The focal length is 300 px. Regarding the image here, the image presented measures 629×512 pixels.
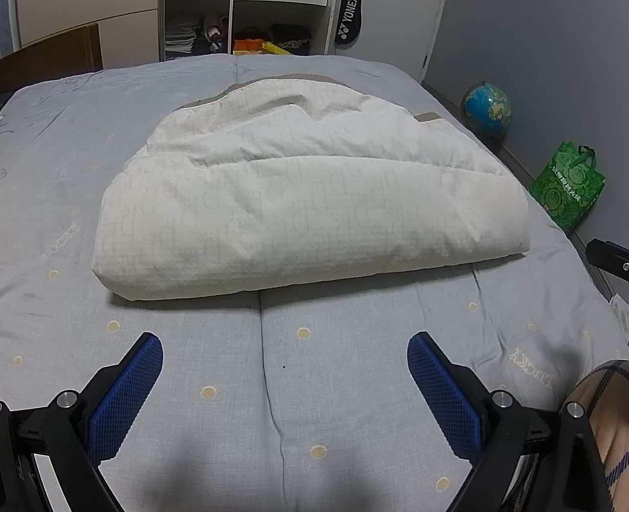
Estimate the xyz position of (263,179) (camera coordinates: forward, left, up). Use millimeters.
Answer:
(236, 41, 62)

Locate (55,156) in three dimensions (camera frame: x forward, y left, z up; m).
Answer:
(0.433, 0.549, 0.215)

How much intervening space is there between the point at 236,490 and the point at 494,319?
1.011ft

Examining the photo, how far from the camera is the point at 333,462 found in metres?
0.186

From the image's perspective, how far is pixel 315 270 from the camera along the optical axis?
250 mm

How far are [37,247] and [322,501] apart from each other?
0.416 m

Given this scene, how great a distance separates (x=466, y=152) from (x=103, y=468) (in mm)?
490

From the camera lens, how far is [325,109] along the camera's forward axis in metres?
0.303

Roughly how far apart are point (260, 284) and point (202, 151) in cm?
13.1

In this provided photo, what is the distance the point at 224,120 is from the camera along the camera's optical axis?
11.98 inches

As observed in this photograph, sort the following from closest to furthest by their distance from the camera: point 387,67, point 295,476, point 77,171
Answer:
point 295,476
point 77,171
point 387,67

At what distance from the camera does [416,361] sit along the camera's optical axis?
0.108 metres

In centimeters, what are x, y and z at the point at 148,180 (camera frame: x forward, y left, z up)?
(22.4, 14.2, 6.5)

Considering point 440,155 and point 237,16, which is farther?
point 237,16

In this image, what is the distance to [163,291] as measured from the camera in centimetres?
23.0

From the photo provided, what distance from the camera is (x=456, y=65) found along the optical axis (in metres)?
1.717

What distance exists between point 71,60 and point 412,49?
2.315 meters

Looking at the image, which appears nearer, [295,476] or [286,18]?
[295,476]

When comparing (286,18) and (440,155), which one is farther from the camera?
(286,18)

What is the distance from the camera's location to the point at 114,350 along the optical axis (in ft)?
0.698

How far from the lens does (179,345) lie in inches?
9.21

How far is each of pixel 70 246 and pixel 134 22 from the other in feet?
5.057

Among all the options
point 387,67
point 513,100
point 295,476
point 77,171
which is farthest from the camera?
point 513,100
